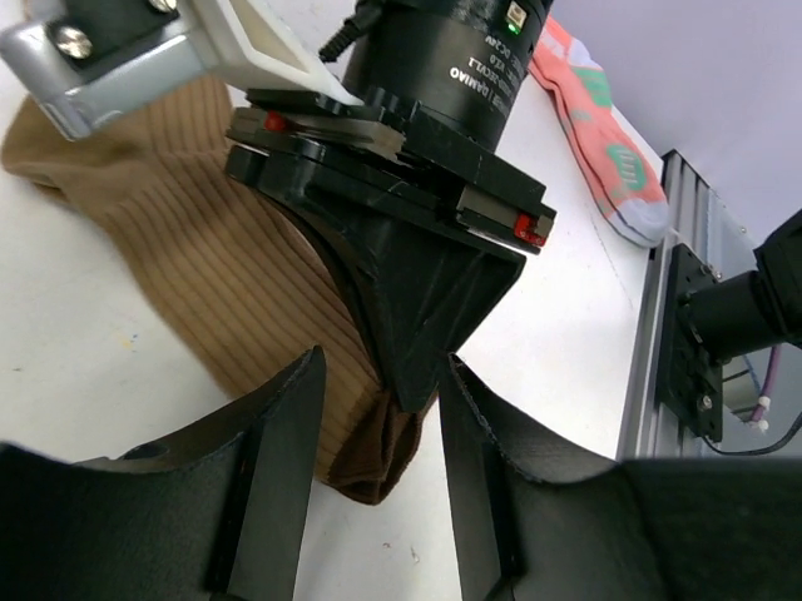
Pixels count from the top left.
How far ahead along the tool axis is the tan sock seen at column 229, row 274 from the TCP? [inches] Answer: 2.5 inches.
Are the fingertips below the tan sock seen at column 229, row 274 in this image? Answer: Yes.
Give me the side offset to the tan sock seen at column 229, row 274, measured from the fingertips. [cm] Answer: Left by 6.9 centimetres.
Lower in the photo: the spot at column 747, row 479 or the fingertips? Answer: The spot at column 747, row 479.
